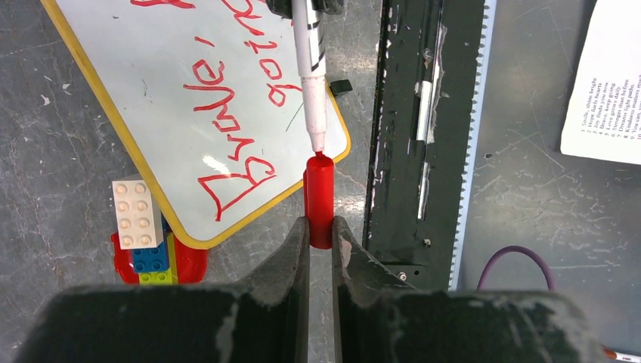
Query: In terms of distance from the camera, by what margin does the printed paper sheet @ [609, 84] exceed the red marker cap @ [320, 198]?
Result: 28 centimetres
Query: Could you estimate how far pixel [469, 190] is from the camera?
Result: 41 centimetres
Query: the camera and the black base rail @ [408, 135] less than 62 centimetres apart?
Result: yes
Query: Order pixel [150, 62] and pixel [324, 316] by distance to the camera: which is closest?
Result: pixel [324, 316]
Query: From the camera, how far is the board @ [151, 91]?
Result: 22 centimetres
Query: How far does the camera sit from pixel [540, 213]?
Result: 43 centimetres
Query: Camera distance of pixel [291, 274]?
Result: 8 centimetres
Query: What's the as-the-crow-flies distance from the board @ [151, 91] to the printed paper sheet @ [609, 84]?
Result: 52 centimetres
